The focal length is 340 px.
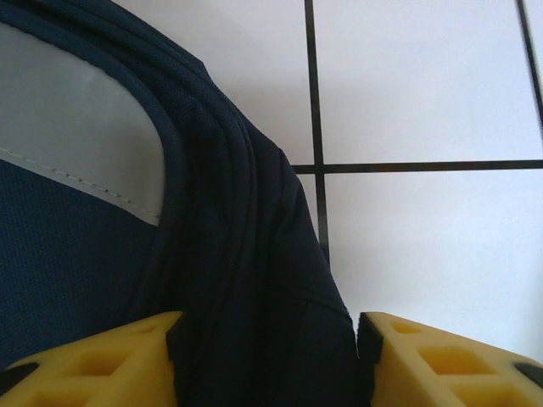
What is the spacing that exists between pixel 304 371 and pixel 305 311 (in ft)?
0.046

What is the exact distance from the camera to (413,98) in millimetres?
144

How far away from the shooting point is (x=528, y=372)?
0.061 m

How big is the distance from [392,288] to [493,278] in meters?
0.041

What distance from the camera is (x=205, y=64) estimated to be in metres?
0.145

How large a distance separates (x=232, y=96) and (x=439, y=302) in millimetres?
117

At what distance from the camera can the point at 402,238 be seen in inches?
5.23

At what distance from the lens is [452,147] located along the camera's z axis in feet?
0.460

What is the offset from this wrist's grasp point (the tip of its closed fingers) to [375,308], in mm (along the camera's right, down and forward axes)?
(39, 5, 34)

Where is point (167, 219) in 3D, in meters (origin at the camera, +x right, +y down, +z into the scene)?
(-0.030, 0.004, 0.100)

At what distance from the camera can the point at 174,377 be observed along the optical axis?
0.077 meters

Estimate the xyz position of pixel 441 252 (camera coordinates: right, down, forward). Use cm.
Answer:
(6.8, 1.9, 13.2)

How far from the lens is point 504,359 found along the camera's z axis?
0.215 feet

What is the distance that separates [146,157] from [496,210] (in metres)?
0.136

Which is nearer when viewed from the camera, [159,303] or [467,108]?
[159,303]

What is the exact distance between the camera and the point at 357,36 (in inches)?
5.87

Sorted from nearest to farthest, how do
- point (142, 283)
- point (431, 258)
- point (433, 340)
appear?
point (433, 340) < point (142, 283) < point (431, 258)

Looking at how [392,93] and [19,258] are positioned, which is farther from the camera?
[392,93]

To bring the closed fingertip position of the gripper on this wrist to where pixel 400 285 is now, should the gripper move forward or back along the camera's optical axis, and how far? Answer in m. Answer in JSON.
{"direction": "forward", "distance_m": 0.036}

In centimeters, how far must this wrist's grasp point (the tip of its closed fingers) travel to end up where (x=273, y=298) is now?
1.0

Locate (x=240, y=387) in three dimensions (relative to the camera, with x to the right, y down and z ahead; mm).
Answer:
(-7, 46, 85)

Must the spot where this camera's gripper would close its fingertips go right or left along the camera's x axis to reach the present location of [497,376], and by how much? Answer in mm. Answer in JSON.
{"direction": "right", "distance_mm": 40}

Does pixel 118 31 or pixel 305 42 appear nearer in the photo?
pixel 118 31

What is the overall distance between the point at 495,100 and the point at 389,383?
13.3cm

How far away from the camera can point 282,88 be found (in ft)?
0.472

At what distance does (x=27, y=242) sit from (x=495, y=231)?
16.3cm

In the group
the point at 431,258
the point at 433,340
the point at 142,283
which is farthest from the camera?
the point at 431,258
